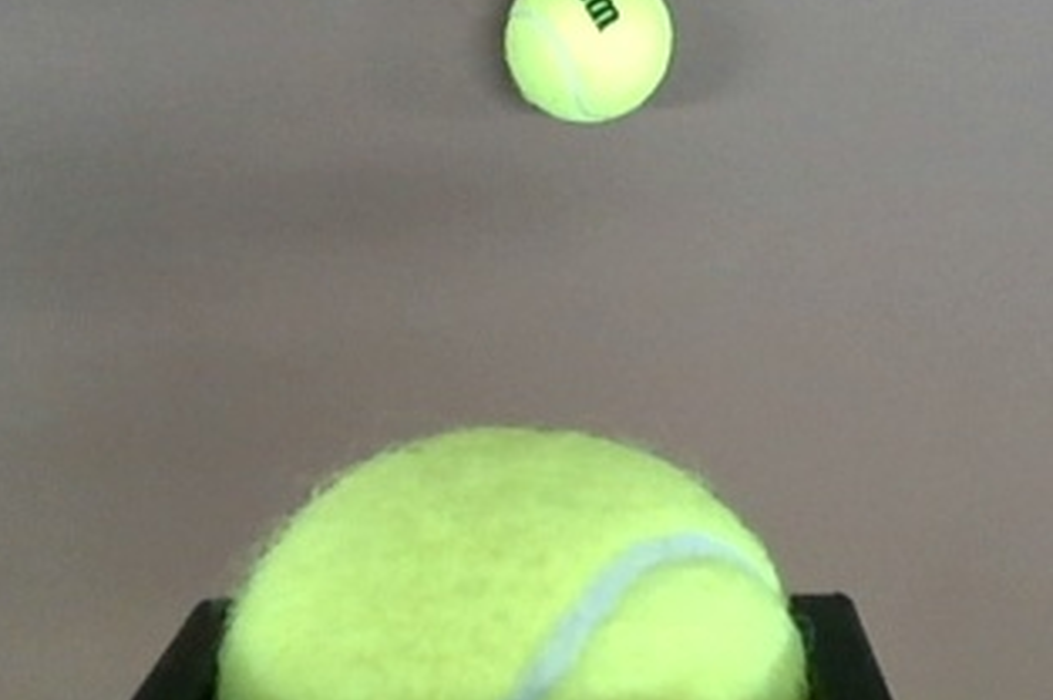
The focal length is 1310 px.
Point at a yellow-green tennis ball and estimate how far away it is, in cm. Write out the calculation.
Location: (590, 35)
Endpoints: (506, 40), (671, 40)
Span in the image = 671 - 506 = 165 px
True span ≈ 6.7 cm
Distance from the camera = focal length * true span / span in the image = 1310 * 6.7 / 165 = 53.2 cm
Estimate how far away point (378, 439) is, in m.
0.629
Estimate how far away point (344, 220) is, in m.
0.595
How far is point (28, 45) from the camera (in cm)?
56.8
